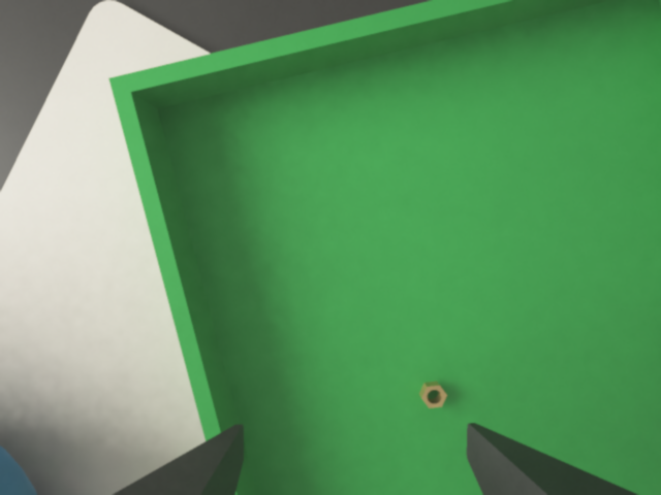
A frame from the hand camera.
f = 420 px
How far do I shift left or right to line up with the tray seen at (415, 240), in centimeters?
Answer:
3.0 to the right
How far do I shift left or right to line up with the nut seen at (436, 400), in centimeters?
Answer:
4.0 to the right
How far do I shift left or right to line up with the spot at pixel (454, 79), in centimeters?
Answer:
4.6 to the right
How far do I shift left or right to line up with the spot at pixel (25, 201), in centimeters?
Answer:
14.0 to the left
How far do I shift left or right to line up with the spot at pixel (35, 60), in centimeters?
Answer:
13.4 to the left
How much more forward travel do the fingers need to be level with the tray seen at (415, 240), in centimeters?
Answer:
5.9
